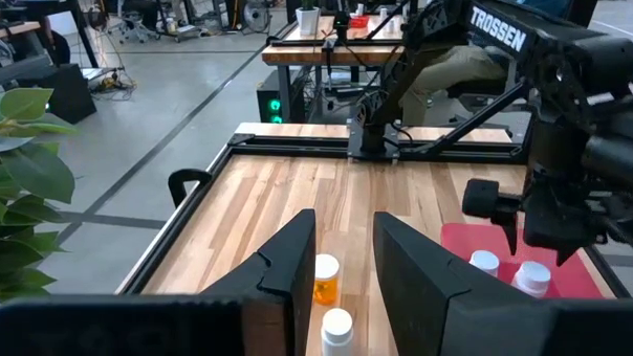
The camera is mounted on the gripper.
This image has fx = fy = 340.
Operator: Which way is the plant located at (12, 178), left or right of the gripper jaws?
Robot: Left, as far as I can tell.
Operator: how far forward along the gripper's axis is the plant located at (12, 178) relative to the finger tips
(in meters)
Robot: Estimated 0.056 m.
